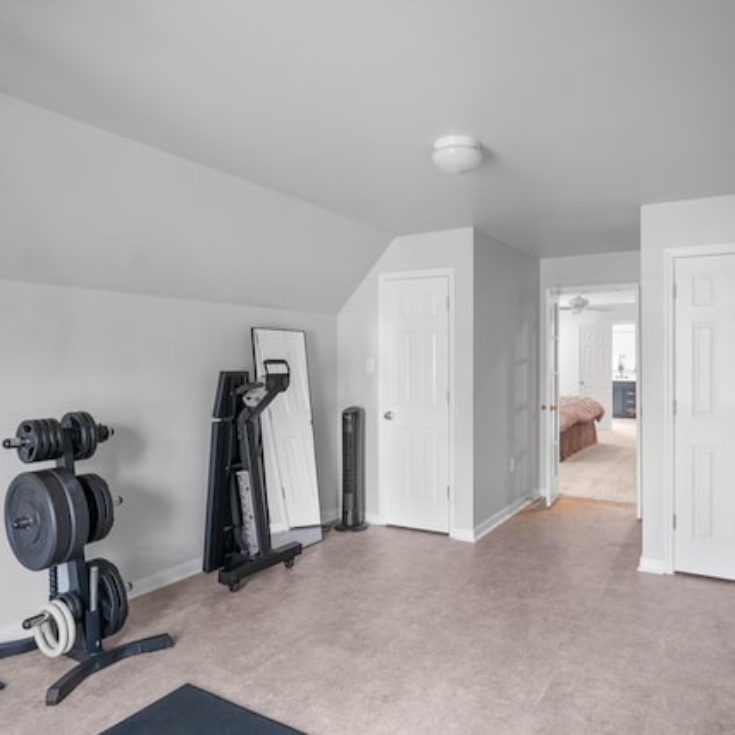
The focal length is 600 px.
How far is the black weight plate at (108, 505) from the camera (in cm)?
282.6
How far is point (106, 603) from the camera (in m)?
2.787
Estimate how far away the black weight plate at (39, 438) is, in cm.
267.8
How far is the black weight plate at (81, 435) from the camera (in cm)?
282.8
